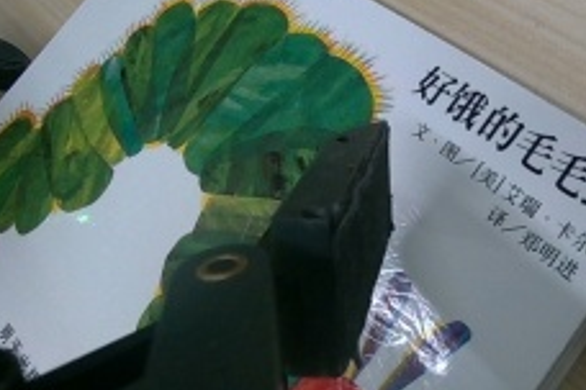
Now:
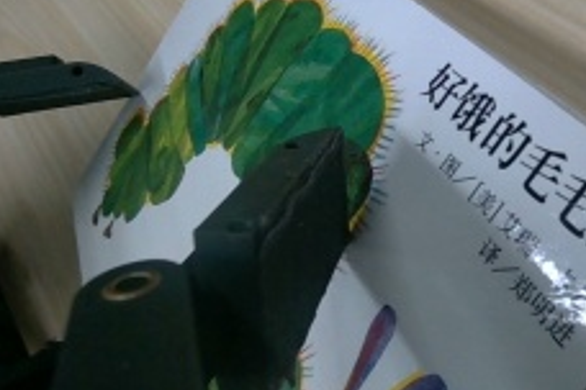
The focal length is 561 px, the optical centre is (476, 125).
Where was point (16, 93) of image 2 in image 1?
moved
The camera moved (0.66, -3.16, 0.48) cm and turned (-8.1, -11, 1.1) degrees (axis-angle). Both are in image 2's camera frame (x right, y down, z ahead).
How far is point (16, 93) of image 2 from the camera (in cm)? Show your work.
Match in image 1: it moved, so can't triangulate
Depth by eye: about 16.7 cm
